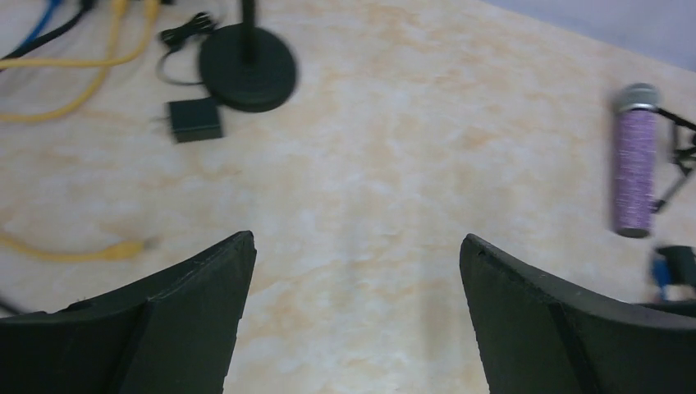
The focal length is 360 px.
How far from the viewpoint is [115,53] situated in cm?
36.6

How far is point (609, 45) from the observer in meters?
0.592

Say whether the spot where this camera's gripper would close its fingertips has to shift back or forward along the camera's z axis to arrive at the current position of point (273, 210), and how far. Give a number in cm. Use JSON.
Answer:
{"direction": "forward", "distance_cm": 20.7}

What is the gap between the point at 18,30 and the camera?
0.349 m

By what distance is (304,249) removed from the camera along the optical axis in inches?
13.82

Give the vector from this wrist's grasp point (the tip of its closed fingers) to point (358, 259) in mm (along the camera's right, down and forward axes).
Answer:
(4, 44, 212)

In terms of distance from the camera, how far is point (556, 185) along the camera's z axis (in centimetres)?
46.0

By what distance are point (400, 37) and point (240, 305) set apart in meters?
0.440

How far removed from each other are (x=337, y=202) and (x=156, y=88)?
22.3 cm

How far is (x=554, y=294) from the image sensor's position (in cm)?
8.5

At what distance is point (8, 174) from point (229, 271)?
321 mm

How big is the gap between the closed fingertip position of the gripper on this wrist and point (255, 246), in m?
0.215

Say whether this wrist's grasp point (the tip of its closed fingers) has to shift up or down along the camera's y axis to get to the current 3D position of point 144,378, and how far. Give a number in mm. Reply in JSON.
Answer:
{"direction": "down", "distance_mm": 19}

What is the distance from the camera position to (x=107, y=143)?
1.104ft

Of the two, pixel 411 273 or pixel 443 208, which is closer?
pixel 411 273

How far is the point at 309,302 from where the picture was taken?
33.6cm

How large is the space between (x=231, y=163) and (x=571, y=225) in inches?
16.35

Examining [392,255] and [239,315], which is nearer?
[239,315]

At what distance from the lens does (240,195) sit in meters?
0.352

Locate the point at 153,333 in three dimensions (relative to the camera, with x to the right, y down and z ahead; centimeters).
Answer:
(-4.4, 3.0, 7.7)

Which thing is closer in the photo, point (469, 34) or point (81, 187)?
point (81, 187)

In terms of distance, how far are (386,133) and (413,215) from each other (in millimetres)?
103

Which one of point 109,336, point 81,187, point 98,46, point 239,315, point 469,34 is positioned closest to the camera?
point 109,336

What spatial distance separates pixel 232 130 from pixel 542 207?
380mm

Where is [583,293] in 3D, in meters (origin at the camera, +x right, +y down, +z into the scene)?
(0.056, 0.024, 0.086)

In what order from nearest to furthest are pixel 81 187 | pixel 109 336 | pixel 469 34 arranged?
1. pixel 109 336
2. pixel 81 187
3. pixel 469 34

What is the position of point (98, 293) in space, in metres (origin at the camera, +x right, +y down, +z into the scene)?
(-0.215, 0.081, 0.295)
